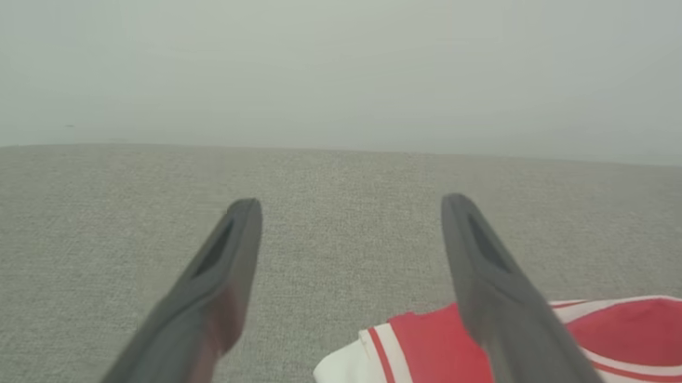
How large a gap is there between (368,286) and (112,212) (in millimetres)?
206

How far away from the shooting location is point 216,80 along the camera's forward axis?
0.604 metres

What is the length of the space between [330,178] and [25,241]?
0.228m

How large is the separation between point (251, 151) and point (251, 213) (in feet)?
1.202

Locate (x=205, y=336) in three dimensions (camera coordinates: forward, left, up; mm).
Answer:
(75, 22, -23)

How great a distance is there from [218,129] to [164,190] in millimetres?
272

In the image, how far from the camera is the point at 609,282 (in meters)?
0.295

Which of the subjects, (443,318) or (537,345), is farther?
(443,318)

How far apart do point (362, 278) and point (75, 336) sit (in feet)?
0.538

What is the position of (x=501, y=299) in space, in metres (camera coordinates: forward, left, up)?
(0.076, -0.027, -0.018)

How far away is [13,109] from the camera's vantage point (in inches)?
25.16

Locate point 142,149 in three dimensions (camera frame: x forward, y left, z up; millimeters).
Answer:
(460, 195, 42)

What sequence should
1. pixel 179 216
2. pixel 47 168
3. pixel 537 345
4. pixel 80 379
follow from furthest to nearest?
pixel 47 168, pixel 179 216, pixel 80 379, pixel 537 345

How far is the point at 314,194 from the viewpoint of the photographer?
381 millimetres

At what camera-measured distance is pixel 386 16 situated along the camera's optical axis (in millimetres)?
552

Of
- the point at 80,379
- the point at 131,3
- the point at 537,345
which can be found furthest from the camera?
the point at 131,3

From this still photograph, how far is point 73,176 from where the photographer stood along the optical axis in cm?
40.7

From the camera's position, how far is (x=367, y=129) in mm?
633

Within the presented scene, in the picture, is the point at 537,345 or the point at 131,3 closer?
the point at 537,345

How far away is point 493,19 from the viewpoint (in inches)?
21.63

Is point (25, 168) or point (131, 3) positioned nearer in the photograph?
point (25, 168)

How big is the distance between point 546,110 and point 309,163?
0.371m

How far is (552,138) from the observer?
2.081 feet
